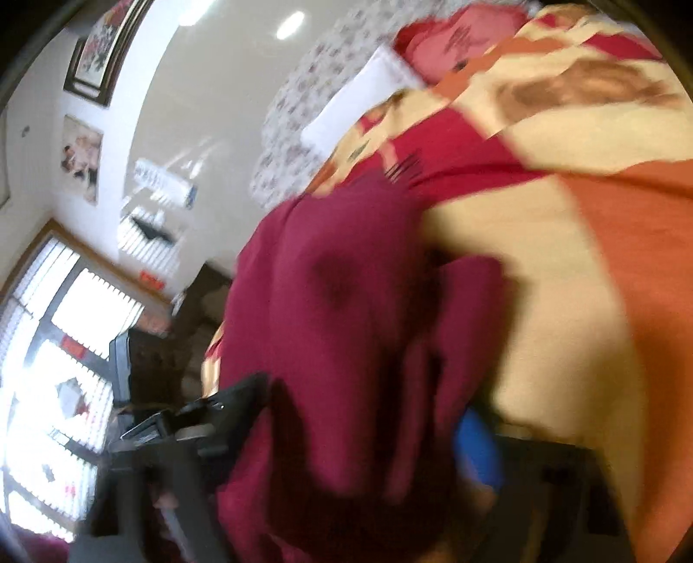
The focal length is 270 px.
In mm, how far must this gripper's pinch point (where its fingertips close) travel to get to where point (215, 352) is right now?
536

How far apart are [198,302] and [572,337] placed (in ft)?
6.31

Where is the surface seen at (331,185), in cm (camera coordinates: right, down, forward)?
(-2.9, -21.6, 43.9)

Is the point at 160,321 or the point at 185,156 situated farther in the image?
the point at 160,321

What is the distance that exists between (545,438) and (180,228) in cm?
202.3

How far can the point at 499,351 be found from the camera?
10.3 cm

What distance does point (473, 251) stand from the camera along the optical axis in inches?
4.99

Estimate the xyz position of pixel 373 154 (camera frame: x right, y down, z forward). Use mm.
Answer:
(40, -240, 370)

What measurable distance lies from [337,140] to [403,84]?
0.27 m

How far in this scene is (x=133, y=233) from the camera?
1591 millimetres

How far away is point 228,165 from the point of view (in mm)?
1190

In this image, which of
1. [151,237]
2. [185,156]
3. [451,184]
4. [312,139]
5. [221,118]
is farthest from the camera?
[151,237]

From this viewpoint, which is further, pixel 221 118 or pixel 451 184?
pixel 221 118

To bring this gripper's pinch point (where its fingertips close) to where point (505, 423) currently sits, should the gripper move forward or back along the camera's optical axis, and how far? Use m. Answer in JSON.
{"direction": "back", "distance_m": 0.041}

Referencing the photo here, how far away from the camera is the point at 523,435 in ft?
0.26

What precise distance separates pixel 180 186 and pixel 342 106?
1.22 metres

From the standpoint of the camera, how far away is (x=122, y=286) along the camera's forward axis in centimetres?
191.3

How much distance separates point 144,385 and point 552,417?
24.9cm

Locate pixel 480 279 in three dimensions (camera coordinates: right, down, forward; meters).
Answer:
(0.054, -0.011, 0.099)

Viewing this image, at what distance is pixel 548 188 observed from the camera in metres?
0.11

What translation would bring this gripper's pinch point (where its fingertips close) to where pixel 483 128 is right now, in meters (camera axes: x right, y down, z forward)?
(0.134, -0.215, 0.069)

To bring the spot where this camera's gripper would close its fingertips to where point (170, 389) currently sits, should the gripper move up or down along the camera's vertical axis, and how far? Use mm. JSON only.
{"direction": "down", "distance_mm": 36}

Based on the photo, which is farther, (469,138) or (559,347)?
(469,138)

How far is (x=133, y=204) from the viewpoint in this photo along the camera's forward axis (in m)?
1.38

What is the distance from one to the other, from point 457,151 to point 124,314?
2748 millimetres

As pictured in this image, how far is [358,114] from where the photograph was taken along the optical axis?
2.013 ft

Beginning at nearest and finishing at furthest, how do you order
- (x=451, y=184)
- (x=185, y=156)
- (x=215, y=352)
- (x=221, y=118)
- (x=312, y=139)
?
(x=451, y=184), (x=215, y=352), (x=312, y=139), (x=221, y=118), (x=185, y=156)
